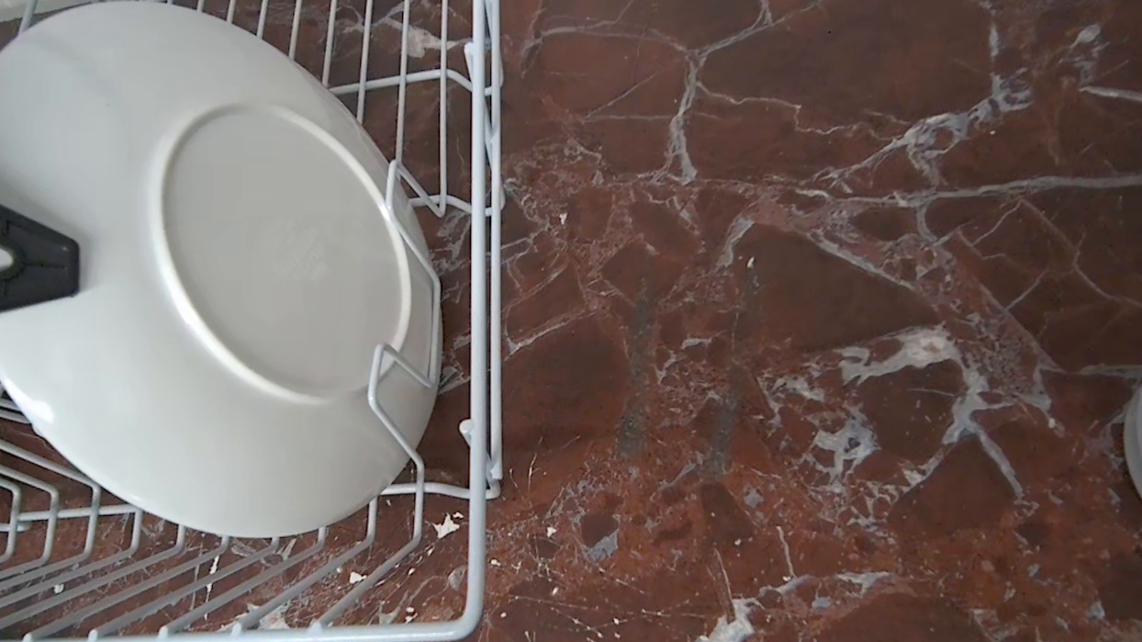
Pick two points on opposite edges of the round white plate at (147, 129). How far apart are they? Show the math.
Physical size ≈ 16.2 cm
Edges: (6, 388), (377, 151)
Size in the image = √((377 - 6)² + (388 - 151)²) = 440 px
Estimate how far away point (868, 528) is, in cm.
26.7
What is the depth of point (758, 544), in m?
0.274
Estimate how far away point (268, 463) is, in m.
0.222
